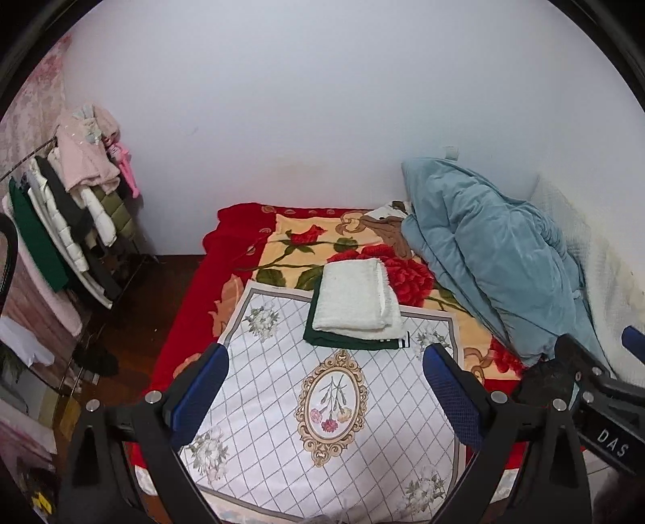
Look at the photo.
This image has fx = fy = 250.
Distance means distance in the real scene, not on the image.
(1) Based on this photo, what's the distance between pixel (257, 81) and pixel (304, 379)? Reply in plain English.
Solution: The distance is about 120.6 cm.
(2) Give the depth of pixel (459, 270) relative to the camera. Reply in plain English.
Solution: I'd estimate 83.5 cm.
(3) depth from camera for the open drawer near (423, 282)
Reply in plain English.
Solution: I don't see any open drawer in this image.
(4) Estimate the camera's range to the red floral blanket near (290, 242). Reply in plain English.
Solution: It's about 113.9 cm away.
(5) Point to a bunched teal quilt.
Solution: (496, 258)
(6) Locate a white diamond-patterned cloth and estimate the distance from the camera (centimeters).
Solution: (282, 403), 61.9 cm
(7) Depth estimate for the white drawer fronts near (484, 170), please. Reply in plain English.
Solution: The camera can't see the white drawer fronts from here.
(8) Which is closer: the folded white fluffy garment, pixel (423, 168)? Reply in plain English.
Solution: Going with the folded white fluffy garment.
